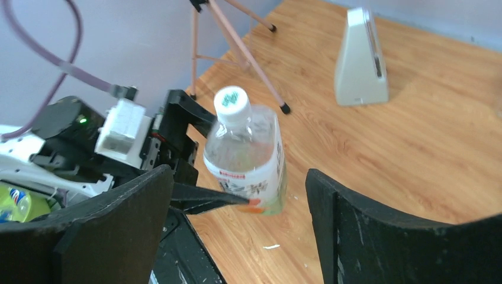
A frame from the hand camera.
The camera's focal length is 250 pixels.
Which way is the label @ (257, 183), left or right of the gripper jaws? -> Right.
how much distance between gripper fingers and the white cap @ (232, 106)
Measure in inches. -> About 2.9 in.
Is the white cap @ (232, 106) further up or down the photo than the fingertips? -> Up.
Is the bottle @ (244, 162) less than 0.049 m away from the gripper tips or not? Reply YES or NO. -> NO.
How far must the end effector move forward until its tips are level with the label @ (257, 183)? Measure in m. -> About 0.050 m.
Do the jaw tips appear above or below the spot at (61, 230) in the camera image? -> Above.
